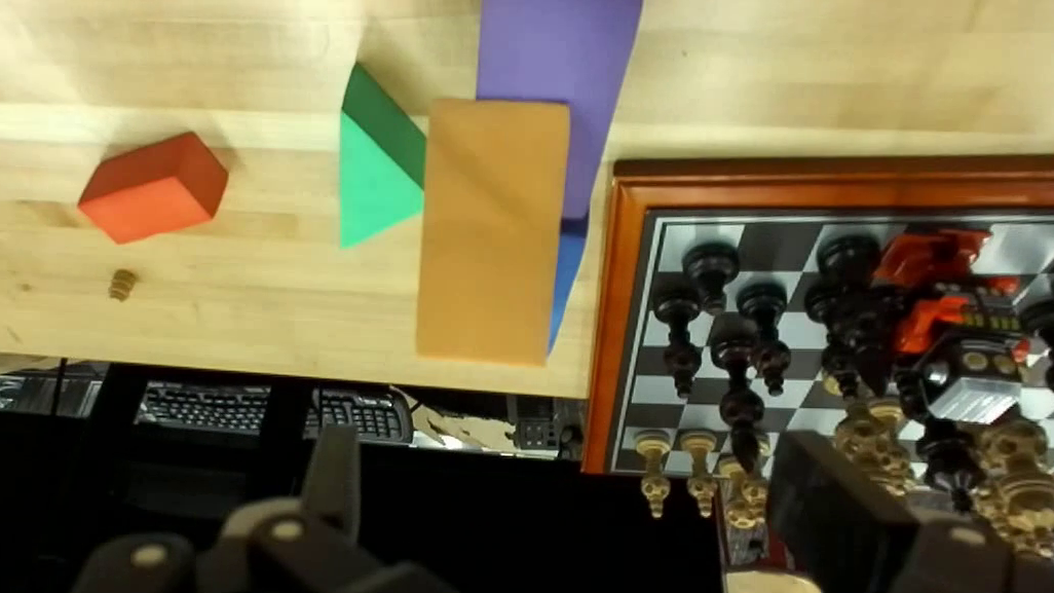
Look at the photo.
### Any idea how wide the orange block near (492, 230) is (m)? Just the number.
0.038

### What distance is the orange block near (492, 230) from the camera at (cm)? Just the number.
20.7

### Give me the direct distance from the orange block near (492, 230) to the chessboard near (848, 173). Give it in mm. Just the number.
263

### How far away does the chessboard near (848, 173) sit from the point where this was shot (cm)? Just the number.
37.6

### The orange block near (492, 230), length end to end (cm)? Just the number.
7.1

